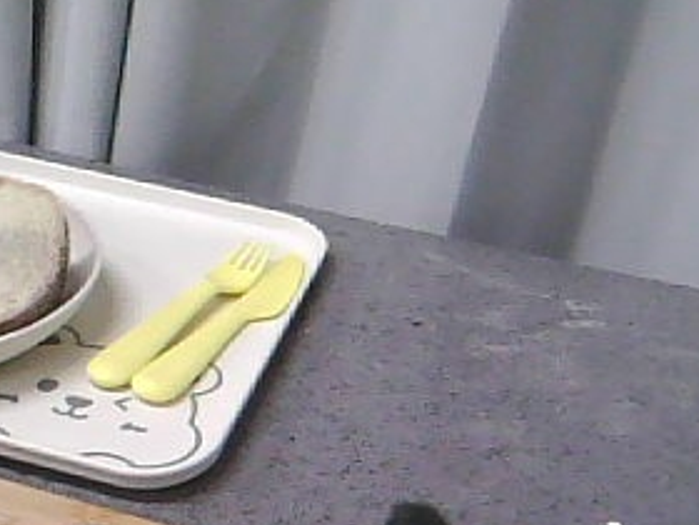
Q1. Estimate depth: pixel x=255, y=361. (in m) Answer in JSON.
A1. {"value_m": 0.569}

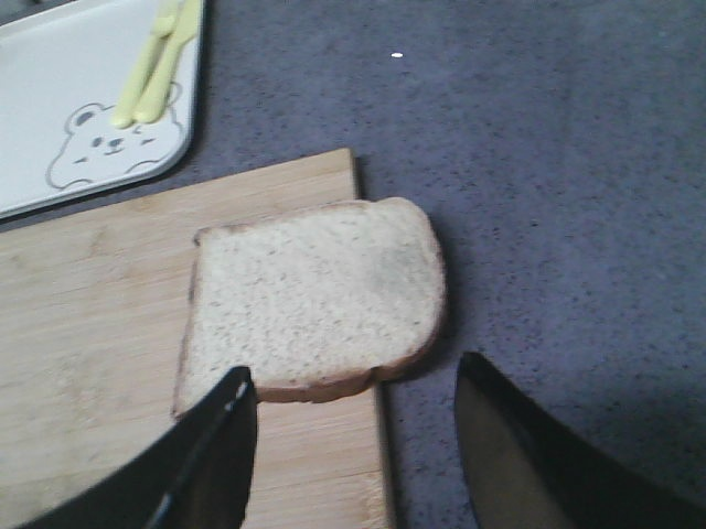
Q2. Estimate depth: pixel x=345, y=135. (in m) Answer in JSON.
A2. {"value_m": 0.378}

